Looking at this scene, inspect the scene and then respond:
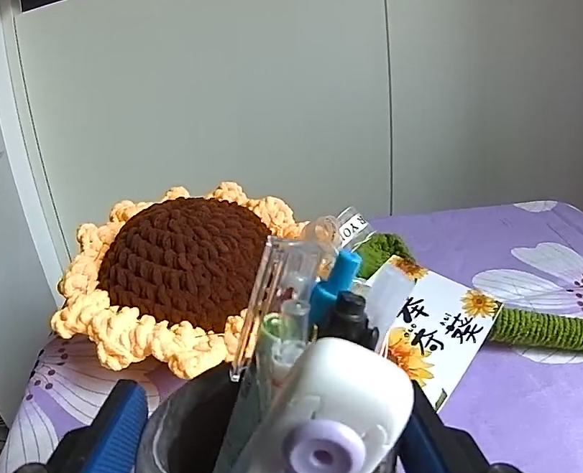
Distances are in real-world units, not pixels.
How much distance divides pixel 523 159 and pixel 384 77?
0.315 meters

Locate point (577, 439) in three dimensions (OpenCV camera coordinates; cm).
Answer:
(16.9, 11.3, 19.7)

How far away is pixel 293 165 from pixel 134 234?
38.7 cm

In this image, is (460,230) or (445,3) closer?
(460,230)

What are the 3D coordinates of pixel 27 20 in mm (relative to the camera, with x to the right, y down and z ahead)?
(-362, -313, 483)

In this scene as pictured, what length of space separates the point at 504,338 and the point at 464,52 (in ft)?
1.701

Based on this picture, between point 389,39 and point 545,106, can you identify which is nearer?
point 389,39

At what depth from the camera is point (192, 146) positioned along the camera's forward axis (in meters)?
0.613

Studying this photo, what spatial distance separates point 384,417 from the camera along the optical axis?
0.254 feet

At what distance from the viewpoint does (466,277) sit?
36.1 cm

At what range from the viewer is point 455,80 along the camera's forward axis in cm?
63.6

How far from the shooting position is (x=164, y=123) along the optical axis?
59.1cm

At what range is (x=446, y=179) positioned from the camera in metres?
0.707

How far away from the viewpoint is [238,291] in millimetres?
280

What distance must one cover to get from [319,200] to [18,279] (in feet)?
1.584

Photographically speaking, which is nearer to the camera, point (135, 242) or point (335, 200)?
point (135, 242)

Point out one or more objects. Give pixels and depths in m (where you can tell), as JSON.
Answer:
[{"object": "white correction-tape dispenser", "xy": [315, 444], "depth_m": 0.078}, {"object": "clear ruler", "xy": [272, 301]}]

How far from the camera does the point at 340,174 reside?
0.672 m
